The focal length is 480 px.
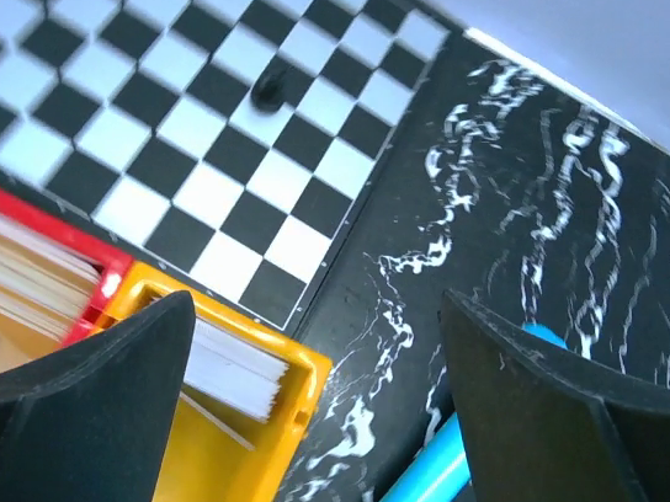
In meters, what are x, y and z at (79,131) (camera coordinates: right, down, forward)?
(-0.168, -0.079, 0.308)

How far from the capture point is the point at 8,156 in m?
0.293

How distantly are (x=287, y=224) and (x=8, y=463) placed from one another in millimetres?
277

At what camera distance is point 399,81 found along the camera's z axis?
1.263 feet

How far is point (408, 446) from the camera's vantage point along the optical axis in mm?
349

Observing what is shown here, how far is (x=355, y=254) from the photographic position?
0.366 meters

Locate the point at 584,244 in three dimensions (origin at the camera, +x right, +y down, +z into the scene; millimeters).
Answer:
(218, -6, 428)

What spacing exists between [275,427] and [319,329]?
9.2 cm

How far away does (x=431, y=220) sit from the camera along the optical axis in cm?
39.0

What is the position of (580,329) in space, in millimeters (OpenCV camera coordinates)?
(205, 65, 409)

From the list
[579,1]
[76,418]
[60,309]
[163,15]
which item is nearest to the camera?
[76,418]

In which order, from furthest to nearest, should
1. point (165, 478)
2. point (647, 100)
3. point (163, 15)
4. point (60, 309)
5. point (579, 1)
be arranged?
1. point (647, 100)
2. point (579, 1)
3. point (163, 15)
4. point (165, 478)
5. point (60, 309)

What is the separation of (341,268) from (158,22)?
0.730 feet

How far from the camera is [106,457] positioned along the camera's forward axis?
8.9 cm

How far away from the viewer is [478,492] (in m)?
0.116

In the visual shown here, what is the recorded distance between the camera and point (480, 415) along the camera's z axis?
113mm

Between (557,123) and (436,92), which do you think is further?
(557,123)

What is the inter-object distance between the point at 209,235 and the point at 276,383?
0.352 feet

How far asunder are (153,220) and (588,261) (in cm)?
35.8

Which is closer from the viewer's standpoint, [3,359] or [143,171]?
[3,359]

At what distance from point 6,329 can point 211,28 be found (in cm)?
24.3

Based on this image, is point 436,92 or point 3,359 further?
point 436,92

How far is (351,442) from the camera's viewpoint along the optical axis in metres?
0.338
